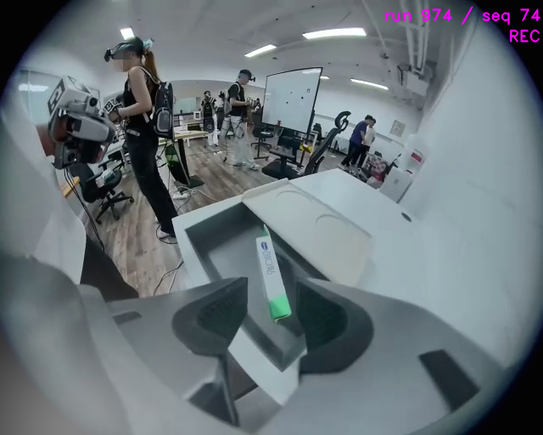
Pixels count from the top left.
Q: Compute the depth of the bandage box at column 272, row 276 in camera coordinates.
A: 13.6 cm
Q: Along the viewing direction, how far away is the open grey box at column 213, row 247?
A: 22.4 cm
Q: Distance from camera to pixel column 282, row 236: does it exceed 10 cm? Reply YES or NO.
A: YES
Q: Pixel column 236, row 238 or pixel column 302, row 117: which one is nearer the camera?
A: pixel column 236, row 238
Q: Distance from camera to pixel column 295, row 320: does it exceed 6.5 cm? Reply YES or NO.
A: YES
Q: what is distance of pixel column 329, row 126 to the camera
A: 440.6 cm
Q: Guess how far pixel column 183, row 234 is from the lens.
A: 23.9 cm
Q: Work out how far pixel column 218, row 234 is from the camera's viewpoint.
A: 24.0 cm
